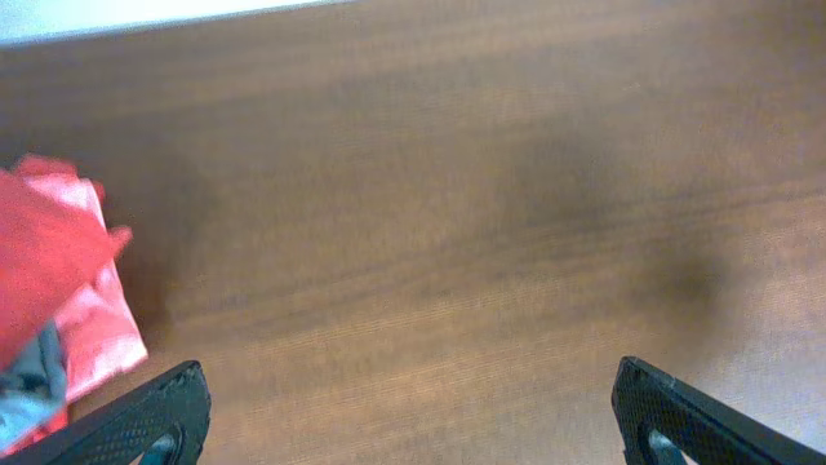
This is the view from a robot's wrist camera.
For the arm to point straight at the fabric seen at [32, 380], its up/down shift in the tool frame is 0.13 m down.
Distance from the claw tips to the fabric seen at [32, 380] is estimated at 0.30 m.
